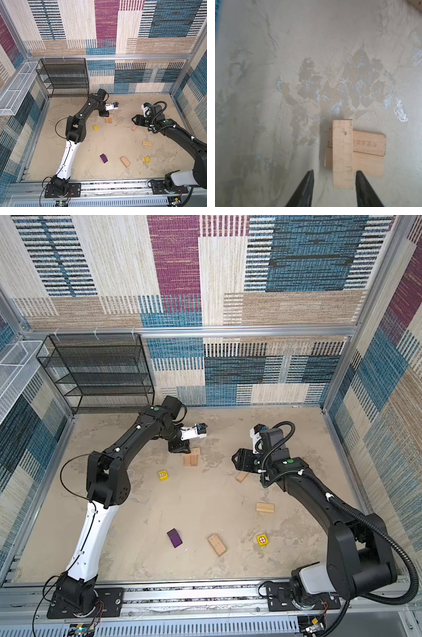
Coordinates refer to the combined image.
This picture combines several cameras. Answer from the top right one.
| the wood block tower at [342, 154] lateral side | Right. |
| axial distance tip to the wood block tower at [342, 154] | 3.7 cm. |
